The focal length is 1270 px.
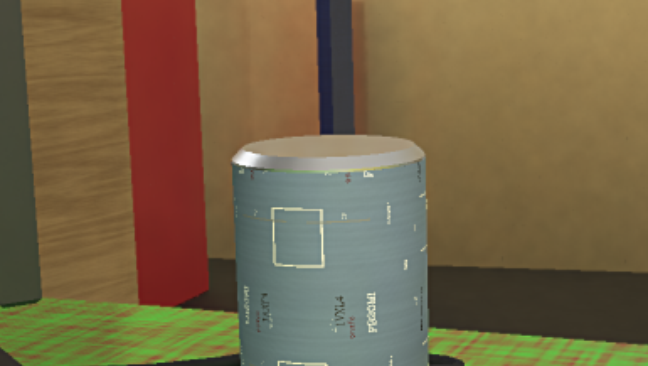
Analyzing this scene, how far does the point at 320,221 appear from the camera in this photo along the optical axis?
0.456m

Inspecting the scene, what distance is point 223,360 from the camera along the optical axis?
0.574m

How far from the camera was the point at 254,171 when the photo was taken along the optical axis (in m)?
0.465

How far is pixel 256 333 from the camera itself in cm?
47.7

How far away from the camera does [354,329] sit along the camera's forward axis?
46.3cm

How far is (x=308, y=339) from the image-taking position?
18.26 inches

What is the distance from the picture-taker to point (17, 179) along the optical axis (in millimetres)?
236

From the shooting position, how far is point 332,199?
0.455m

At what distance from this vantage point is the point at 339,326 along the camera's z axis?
462mm
